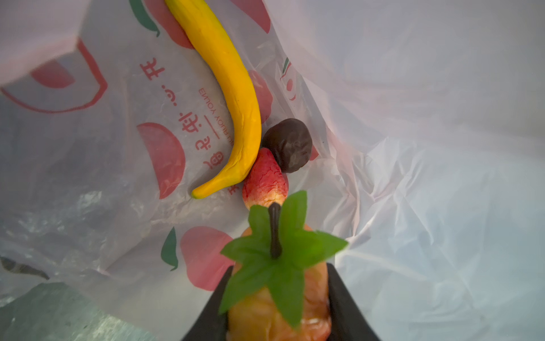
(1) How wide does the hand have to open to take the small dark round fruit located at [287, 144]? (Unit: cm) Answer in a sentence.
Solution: The span of the small dark round fruit located at [287, 144] from edge to edge is 5.8 cm.
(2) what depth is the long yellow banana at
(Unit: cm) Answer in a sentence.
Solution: The estimated depth of the long yellow banana from the camera is 19.6 cm.
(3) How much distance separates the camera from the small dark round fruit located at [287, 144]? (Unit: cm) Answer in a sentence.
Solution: From where the picture was taken, the small dark round fruit located at [287, 144] is about 21.9 cm away.
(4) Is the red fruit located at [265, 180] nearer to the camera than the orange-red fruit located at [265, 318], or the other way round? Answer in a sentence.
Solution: Of the orange-red fruit located at [265, 318] and the red fruit located at [265, 180], the lower depth value goes to the orange-red fruit.
